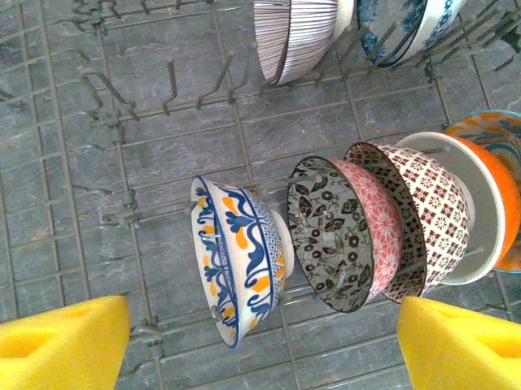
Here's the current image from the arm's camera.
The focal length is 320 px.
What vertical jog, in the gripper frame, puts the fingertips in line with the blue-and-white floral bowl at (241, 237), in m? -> 0.032 meters down.
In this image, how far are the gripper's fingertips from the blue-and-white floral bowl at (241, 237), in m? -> Roughly 0.093 meters.
